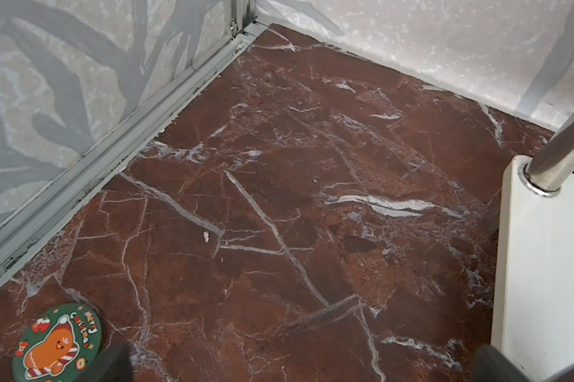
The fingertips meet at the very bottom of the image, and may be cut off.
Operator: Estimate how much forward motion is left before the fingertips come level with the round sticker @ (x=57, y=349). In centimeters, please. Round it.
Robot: 10 centimeters
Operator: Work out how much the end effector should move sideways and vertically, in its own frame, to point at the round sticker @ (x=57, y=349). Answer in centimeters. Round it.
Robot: 15 centimeters left, then 12 centimeters down
